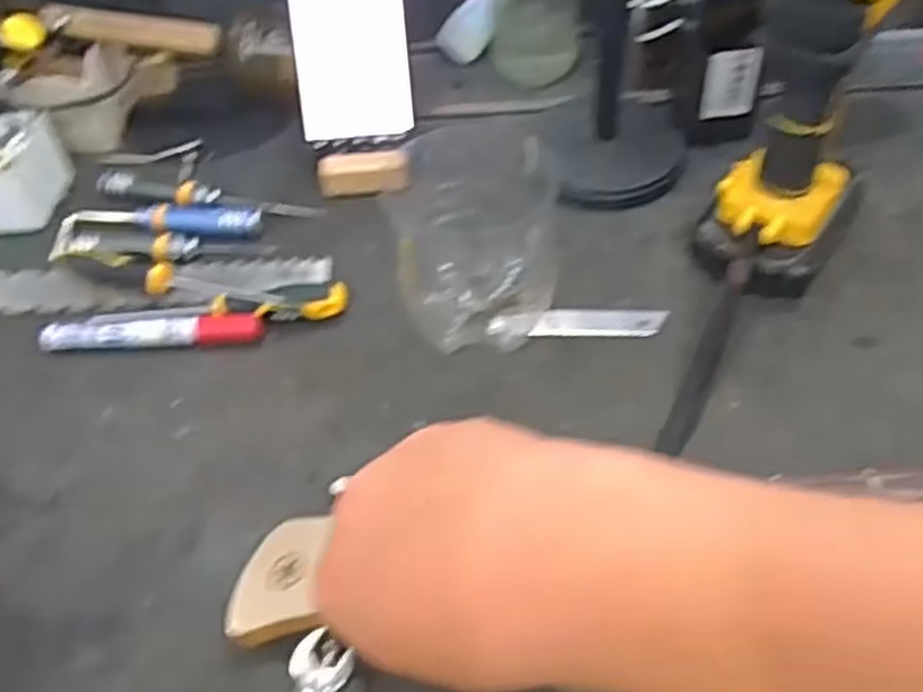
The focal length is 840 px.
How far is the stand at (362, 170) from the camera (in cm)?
58.6
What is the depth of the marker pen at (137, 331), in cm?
51.3
